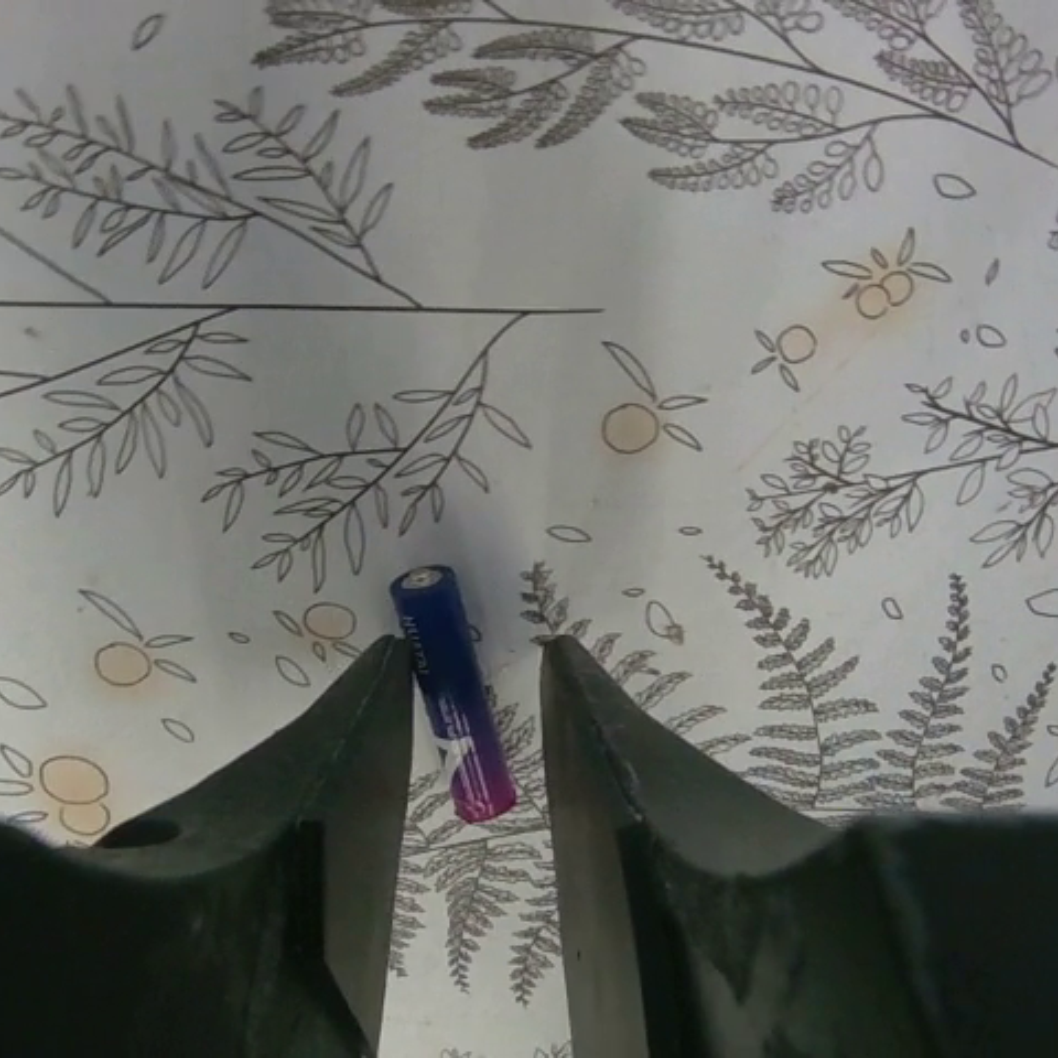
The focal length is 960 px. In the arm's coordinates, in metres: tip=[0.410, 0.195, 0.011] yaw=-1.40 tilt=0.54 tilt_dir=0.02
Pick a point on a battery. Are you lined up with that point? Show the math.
Battery: at (428, 607)
Going straight down, the gripper lands at: (474, 651)
Offset right in the picture ≈ -0.008 m
Offset up in the picture ≈ 0.008 m
Picture right, in the arm's axes = (cos(yaw), sin(yaw)) = (cos(-1.40), sin(-1.40)) = (0.170, -0.985)
Picture up, in the arm's axes = (-sin(yaw), cos(yaw)) = (0.985, 0.170)
Move = offset right × picture right + offset up × picture up = -0.008 × (0.170, -0.985) + 0.008 × (0.985, 0.170) = (0.007, 0.009) m
Target = tip + move = (0.410, 0.195) + (0.007, 0.009) = (0.417, 0.204) m
Distance to move = √(0.007² + 0.009²) = 0.011 m
Lined up (within 0.02 m)? 0.011 < 0.02, so yes
